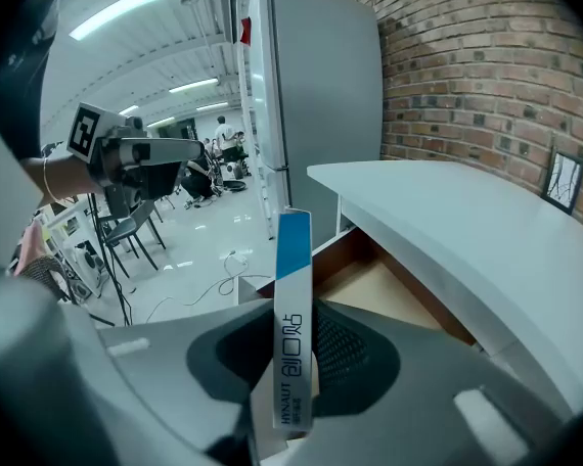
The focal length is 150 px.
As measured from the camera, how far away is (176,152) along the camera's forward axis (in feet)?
0.462

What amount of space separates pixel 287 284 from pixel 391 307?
9.88 inches

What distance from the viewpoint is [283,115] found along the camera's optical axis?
470 mm

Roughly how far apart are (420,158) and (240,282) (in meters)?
0.808

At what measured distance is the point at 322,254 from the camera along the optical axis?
0.296 m

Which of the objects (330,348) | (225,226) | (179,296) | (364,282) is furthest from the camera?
(225,226)

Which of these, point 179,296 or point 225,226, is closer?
point 179,296

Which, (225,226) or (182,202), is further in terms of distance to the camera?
(182,202)

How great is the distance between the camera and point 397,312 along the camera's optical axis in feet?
0.738

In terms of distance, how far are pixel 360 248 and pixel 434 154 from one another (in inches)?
22.07

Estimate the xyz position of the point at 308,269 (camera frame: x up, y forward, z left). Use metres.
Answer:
(-0.023, 0.096, -0.011)

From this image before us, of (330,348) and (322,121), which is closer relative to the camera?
(330,348)

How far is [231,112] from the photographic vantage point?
362.0 centimetres

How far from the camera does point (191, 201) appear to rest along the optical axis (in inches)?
91.45

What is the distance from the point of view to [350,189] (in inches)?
6.28

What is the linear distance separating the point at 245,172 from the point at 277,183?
3.510 metres

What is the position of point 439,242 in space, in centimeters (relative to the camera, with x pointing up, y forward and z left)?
(-0.7, 7.4, -9.3)

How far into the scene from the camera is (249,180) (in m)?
3.255

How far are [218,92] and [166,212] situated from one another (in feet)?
12.204

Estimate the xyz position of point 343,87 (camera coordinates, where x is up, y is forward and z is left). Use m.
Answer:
(0.578, 0.446, -0.201)

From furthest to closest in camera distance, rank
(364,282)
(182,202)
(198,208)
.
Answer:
1. (182,202)
2. (198,208)
3. (364,282)

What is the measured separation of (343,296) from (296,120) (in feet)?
1.925

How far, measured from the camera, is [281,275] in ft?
0.319
